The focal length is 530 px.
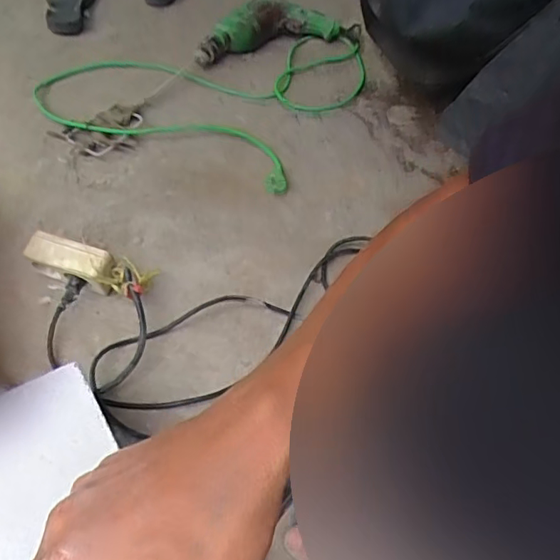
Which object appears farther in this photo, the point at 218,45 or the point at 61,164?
the point at 218,45

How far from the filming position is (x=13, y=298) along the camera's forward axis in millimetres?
646

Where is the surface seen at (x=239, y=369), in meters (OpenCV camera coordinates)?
(-0.047, 0.103, 0.612)

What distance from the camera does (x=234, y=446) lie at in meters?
0.232

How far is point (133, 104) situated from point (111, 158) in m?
0.135

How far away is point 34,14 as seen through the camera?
100.3cm

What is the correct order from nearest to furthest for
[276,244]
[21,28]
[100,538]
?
[100,538], [276,244], [21,28]

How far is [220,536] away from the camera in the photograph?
0.216 metres

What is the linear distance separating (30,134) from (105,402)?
0.469 m

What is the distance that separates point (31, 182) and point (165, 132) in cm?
20.6

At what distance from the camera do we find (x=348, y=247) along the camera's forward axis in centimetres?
74.8

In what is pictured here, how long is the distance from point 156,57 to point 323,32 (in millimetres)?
320

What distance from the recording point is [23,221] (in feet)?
2.359

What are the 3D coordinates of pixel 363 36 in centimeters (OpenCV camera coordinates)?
(16.2, -47.2, 103.0)

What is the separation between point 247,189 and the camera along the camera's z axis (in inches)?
31.02

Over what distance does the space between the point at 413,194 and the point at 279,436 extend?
2.170 feet

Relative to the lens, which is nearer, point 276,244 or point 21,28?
point 276,244

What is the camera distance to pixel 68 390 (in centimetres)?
48.7

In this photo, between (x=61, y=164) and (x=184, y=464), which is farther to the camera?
(x=61, y=164)

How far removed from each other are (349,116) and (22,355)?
63.9 cm

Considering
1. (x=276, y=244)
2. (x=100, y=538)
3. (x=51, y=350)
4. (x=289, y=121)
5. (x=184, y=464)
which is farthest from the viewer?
(x=289, y=121)

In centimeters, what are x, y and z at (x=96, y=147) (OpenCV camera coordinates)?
(-27.8, -20.1, 80.5)

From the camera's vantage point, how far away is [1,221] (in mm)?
714
